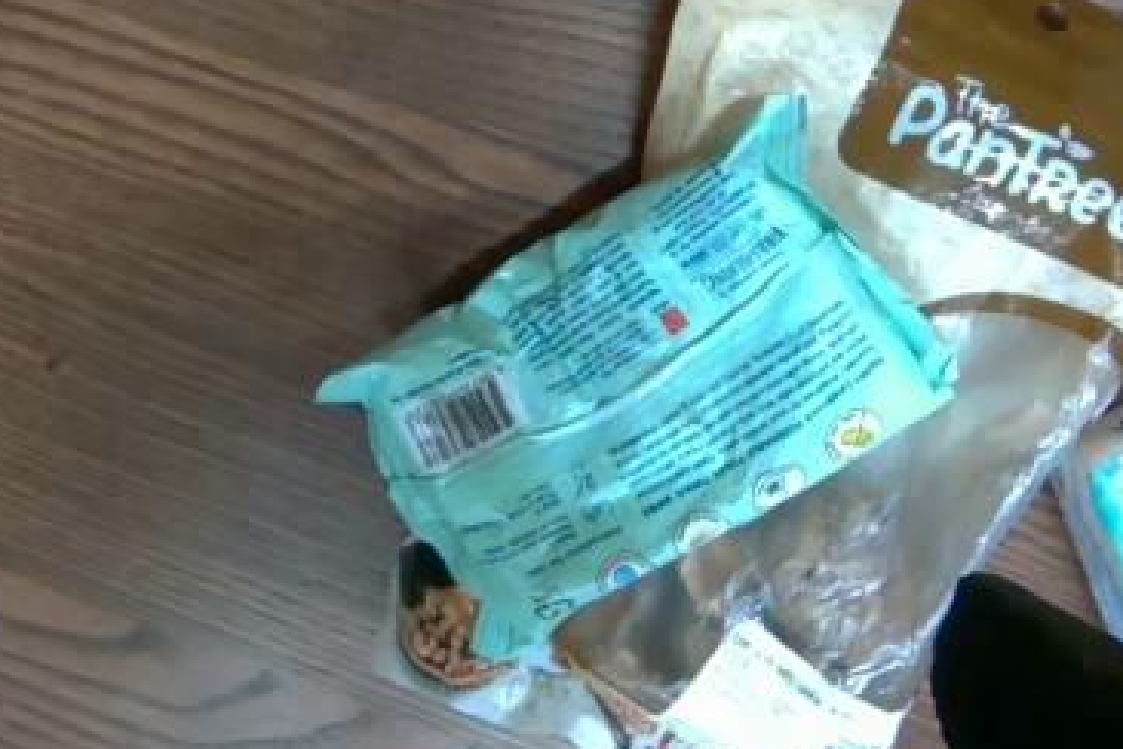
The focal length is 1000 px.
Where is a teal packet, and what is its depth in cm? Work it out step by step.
Location: (685, 354)
Edges: (413, 526), (856, 251)
Span in pixels = √((856 − 413)² + (526 − 251)²) = 521 px
Real span ≈ 11.4 cm
Distance from the camera = focal length × real span / span in pixels = 1000 × 11.4 / 521 = 21.9 cm
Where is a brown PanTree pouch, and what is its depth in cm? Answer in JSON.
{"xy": [1047, 167], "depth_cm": 20.6}
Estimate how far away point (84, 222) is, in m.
0.272
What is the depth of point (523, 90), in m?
0.254
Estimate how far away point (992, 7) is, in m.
0.216
